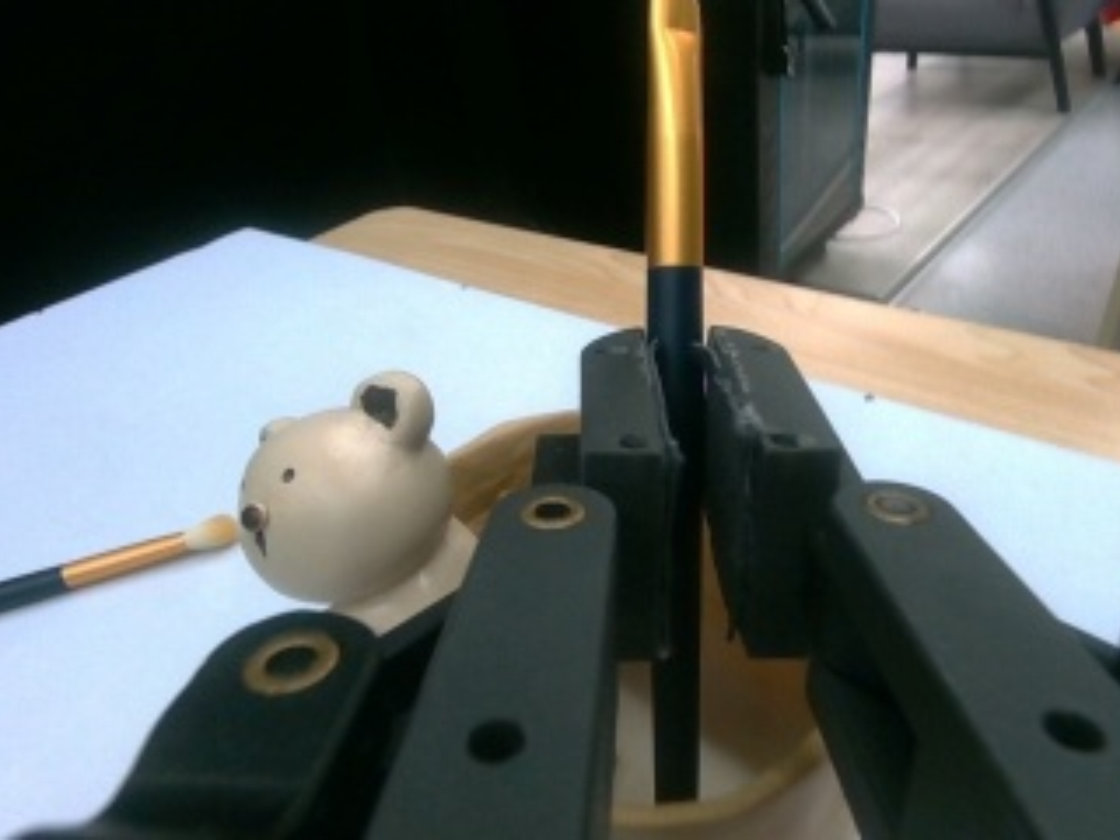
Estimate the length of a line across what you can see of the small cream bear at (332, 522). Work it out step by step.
Physical span ≈ 2.3 cm
Edges: (250, 560), (451, 470)
Span in the image = √((451 − 250)² + (560 − 470)²) = 220 px
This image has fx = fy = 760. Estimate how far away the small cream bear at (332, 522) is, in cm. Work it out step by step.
Distance from the camera = focal length × physical span ÷ span in the image = 760 × 2.3 ÷ 220 = 7.9 cm
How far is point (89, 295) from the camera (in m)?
0.402
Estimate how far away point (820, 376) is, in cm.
31.0
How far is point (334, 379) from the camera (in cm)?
30.6
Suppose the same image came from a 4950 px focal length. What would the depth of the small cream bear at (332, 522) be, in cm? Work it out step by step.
Distance from the camera = focal length × physical span ÷ span in the image = 4950 × 2.3 ÷ 220 = 51.8 cm
